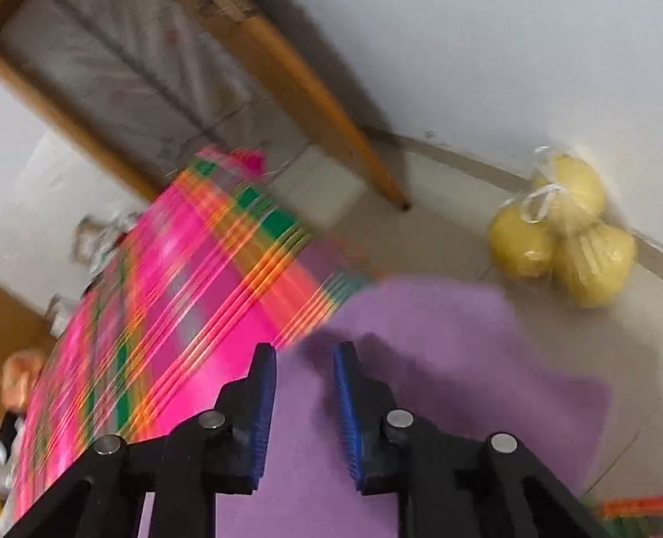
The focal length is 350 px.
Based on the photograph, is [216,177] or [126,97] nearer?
[216,177]

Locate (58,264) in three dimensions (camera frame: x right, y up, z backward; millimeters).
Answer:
(-1426, 16, -1408)

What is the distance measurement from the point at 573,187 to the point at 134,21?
76.38 inches

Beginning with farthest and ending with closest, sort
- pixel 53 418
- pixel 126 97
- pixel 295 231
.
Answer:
pixel 126 97 > pixel 53 418 > pixel 295 231

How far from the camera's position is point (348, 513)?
0.092 meters

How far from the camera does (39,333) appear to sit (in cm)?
131.3

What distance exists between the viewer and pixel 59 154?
3.867 feet

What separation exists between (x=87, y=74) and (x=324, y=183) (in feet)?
4.512

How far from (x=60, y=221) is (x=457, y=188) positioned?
1.757m

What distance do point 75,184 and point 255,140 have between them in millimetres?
1010

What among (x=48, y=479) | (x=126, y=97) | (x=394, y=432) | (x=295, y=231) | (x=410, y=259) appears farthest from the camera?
(x=126, y=97)

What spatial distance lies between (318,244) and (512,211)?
61.0cm

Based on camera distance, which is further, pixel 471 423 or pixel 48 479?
pixel 48 479

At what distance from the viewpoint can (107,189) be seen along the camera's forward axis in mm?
1368

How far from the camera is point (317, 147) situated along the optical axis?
68.67 inches

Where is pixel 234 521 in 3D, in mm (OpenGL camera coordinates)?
(-37, -104, -110)

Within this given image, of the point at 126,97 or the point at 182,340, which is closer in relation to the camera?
the point at 182,340

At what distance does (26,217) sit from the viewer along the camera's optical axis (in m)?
1.217

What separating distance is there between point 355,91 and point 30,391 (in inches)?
68.80

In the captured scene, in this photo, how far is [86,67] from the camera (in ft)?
3.966

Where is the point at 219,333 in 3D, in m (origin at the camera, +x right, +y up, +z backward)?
(-0.066, -0.039, -0.197)

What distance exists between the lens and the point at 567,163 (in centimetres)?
53.6

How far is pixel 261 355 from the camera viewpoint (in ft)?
0.350
